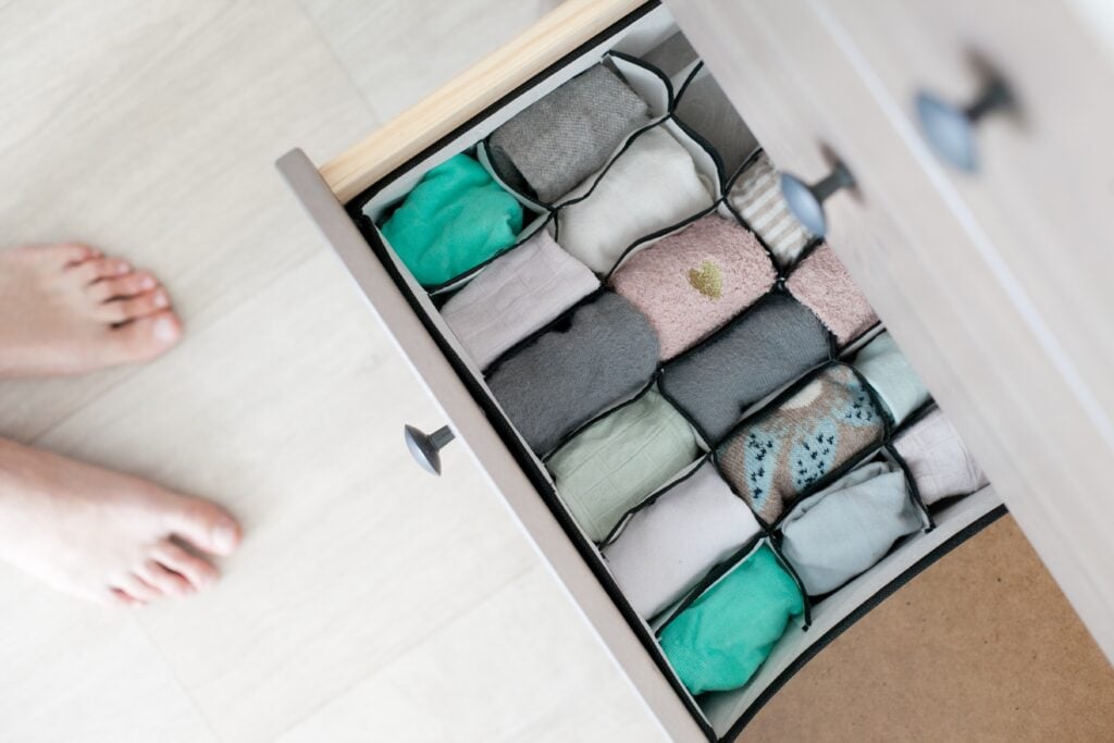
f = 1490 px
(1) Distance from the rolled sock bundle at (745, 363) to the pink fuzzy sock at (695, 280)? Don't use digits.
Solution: Five centimetres.
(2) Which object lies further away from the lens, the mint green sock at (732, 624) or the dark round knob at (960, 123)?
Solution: The mint green sock.
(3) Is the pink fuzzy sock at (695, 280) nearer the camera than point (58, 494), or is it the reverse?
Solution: The pink fuzzy sock at (695, 280).
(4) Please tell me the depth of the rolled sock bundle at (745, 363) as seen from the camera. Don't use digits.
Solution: Eighty-four centimetres.
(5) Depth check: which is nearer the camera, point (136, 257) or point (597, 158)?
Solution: Point (597, 158).
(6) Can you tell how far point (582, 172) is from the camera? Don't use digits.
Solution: Eighty-seven centimetres.
